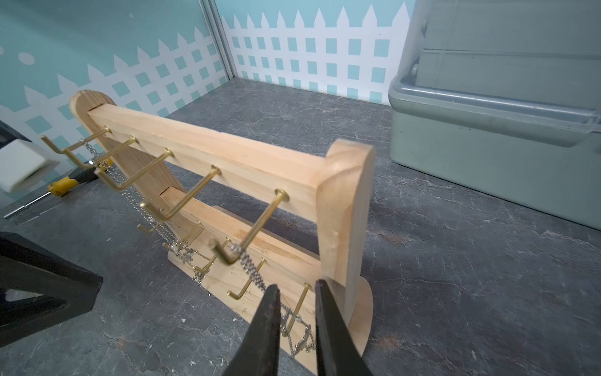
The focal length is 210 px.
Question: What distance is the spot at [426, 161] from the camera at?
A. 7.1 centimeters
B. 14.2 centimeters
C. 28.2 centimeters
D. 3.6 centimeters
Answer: C.

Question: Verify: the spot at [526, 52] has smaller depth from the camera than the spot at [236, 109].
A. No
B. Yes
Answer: B.

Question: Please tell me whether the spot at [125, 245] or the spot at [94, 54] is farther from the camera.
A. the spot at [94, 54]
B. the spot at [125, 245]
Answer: A.

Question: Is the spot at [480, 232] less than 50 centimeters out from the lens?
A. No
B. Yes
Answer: B.

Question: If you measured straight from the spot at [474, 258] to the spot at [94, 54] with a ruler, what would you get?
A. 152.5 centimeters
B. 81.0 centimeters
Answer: B.

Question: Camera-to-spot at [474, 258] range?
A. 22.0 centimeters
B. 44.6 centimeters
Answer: A.

